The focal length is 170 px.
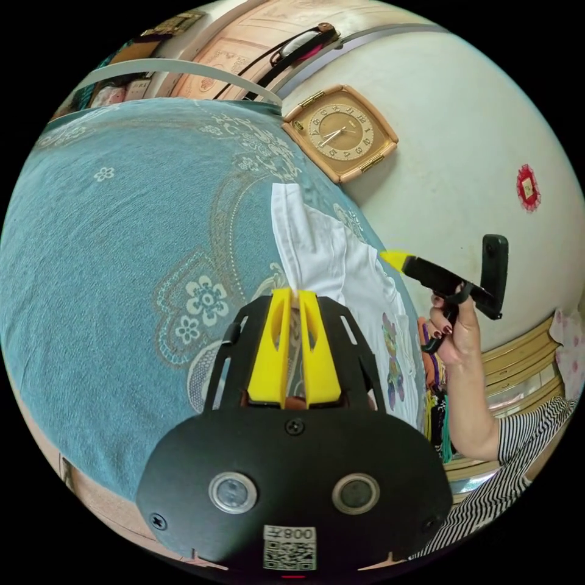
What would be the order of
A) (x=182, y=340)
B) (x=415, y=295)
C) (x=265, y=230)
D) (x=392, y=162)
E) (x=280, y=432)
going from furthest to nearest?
1. (x=415, y=295)
2. (x=392, y=162)
3. (x=265, y=230)
4. (x=182, y=340)
5. (x=280, y=432)

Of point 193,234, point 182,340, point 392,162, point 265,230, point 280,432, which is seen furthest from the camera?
point 392,162

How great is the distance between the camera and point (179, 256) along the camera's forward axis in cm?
16.4

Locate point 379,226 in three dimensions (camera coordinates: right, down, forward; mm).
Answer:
(562, -473, 1019)

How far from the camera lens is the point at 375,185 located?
852 mm

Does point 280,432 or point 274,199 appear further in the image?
point 274,199

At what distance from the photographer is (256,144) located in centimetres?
38.8

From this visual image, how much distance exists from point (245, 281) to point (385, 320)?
21.95 inches

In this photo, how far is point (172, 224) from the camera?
0.540 feet

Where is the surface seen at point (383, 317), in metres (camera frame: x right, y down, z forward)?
(0.322, 0.078, 0.578)

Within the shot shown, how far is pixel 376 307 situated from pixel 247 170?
1.812 feet

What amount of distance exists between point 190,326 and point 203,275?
0.063 metres

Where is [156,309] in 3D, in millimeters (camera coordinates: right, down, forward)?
(-134, 13, 131)

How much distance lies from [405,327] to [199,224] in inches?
36.79

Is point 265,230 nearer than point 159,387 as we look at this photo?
No

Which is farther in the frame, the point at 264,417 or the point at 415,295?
the point at 415,295

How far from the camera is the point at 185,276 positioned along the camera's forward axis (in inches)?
6.44

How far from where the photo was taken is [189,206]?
0.620 feet

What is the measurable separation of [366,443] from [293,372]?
7.51 inches

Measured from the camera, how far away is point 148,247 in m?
0.138

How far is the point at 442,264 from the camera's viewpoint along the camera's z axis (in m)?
1.015

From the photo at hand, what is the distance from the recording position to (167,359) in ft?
0.409

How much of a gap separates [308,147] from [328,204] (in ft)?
1.411
